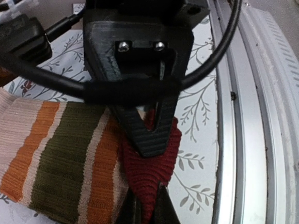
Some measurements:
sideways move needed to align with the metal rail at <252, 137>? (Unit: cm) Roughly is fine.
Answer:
Right: 8 centimetres.
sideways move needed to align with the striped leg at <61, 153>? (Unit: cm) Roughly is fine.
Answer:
Left: 6 centimetres.
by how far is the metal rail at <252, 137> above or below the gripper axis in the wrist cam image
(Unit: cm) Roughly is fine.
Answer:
Up: 1 centimetre.
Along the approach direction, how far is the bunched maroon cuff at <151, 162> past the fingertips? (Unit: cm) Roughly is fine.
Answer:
1 centimetre.
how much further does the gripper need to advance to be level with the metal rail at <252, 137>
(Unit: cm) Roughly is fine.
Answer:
4 centimetres.
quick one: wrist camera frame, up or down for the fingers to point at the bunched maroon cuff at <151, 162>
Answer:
Up.
